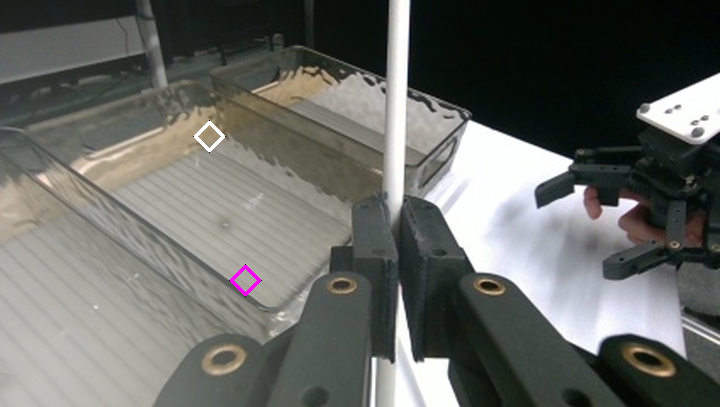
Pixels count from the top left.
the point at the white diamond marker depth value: 0.417m.
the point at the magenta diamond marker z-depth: 0.292m.
